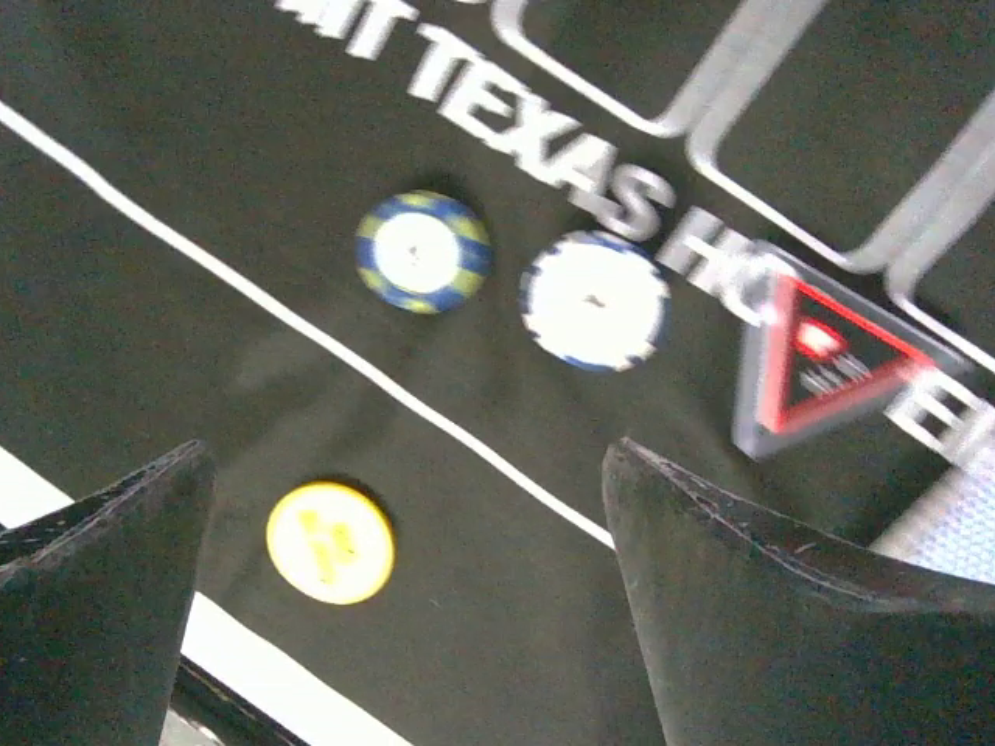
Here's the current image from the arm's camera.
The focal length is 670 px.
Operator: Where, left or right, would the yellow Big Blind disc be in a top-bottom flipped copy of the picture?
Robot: left
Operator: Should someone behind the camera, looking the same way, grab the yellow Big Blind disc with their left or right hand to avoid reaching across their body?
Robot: left
